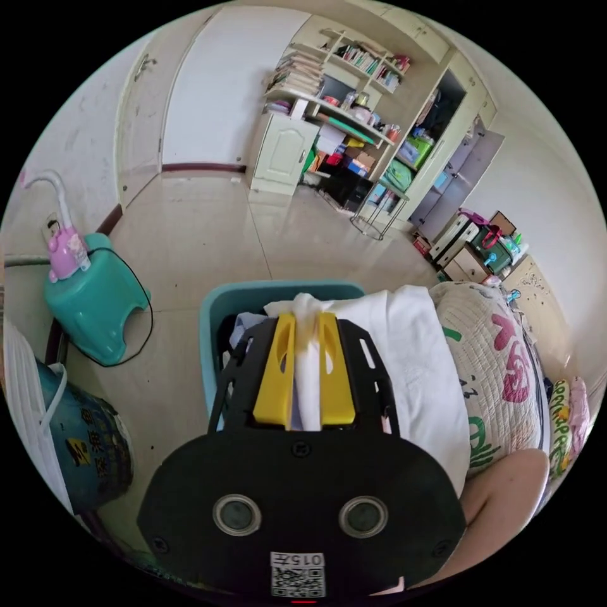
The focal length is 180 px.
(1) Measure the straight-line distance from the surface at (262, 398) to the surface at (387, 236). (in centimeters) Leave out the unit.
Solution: 229.5
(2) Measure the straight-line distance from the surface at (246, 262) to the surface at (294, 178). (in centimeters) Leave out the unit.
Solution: 113.3
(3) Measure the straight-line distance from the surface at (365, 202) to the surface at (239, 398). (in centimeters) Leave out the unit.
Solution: 211.1
